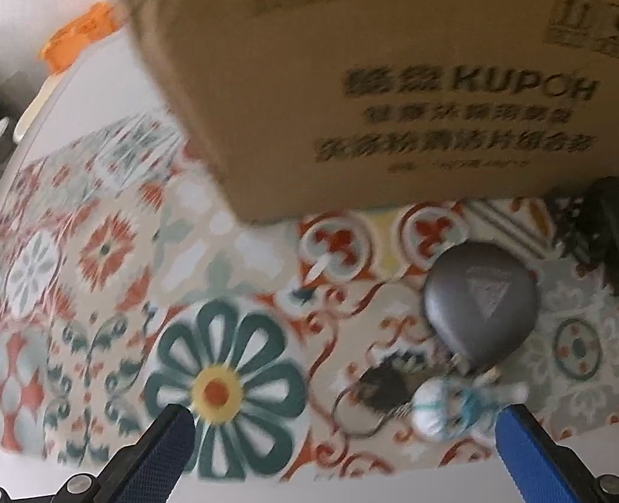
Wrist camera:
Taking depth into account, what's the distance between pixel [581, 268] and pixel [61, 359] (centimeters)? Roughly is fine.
about 32 centimeters
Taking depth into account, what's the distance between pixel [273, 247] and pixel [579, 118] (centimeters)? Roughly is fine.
about 17 centimeters
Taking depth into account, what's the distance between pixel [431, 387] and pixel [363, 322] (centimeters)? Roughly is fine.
about 5 centimeters
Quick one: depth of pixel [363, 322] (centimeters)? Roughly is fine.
about 17 centimeters
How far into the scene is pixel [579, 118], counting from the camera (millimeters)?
about 124 millimeters
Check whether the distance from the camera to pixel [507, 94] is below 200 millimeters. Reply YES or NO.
YES
